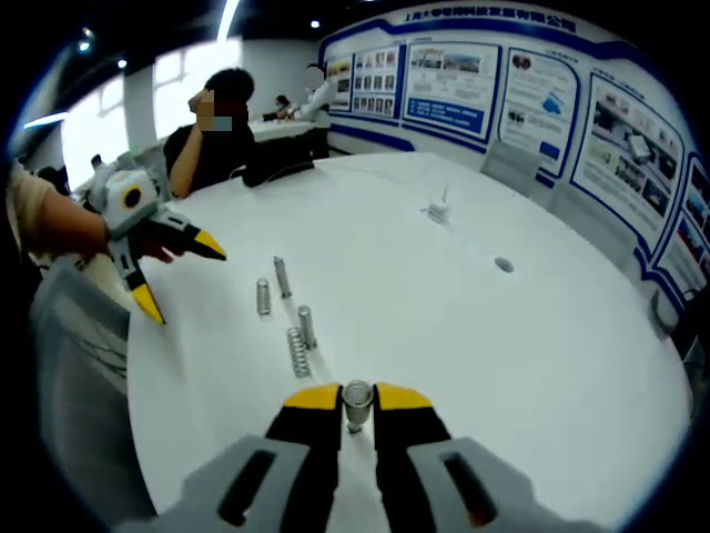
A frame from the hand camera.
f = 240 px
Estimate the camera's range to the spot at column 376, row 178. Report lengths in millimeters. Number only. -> 629
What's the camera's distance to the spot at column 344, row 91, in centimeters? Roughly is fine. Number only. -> 307
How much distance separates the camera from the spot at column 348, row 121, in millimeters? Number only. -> 3338
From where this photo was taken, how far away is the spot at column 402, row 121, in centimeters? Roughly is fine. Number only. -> 245
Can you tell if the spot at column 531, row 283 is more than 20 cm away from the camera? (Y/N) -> Y
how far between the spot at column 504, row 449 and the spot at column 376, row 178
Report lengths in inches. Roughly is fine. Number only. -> 26
